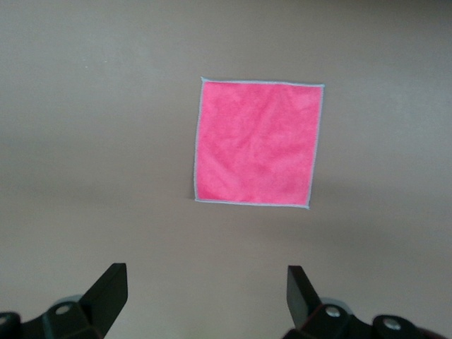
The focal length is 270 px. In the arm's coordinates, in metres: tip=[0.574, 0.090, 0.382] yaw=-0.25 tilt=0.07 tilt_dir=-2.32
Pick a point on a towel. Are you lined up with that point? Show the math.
Towel: at (258, 131)
Spot straight below the gripper: (227, 166)
Offset right in the picture ≈ 0.060 m
Offset up in the picture ≈ 0.068 m
Picture right, in the arm's axes = (cos(yaw), sin(yaw)) = (cos(-0.25), sin(-0.25)) = (0.969, -0.247)
Picture up, in the arm's axes = (-sin(yaw), cos(yaw)) = (0.247, 0.969)
Move = offset right × picture right + offset up × picture up = 0.060 × (0.969, -0.247) + 0.068 × (0.247, 0.969) = (0.075, 0.051) m
Goal = tip + move = (0.574, 0.090) + (0.075, 0.051) = (0.649, 0.141) m
Length of the move = √(0.075² + 0.051²) = 0.091 m
Lined up (within 0.02 m)? 0.091 ≥ 0.02, so no
